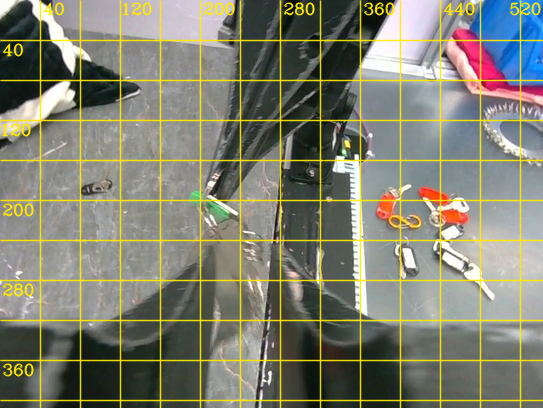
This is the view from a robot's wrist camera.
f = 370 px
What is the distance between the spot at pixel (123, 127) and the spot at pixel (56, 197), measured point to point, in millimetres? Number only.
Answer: 175
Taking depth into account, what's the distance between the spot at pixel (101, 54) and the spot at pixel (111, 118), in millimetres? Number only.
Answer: 207
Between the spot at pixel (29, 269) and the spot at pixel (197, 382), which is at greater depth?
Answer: spot at pixel (29, 269)
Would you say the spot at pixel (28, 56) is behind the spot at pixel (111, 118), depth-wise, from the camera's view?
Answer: nope
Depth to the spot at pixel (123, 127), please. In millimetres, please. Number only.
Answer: 636
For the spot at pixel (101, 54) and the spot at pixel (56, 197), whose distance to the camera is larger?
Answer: spot at pixel (101, 54)
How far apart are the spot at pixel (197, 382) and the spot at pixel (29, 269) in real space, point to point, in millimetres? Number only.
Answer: 487
